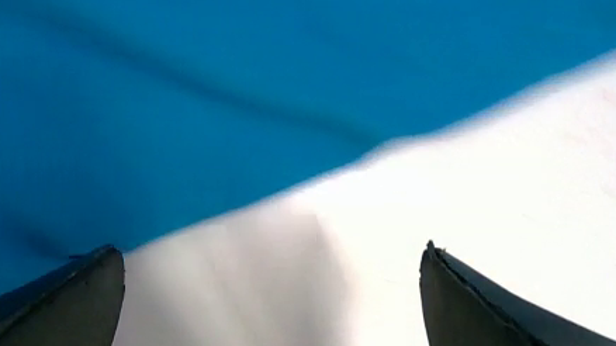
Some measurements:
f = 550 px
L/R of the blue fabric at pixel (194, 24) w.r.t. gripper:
left
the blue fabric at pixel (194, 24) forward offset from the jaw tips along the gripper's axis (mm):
77
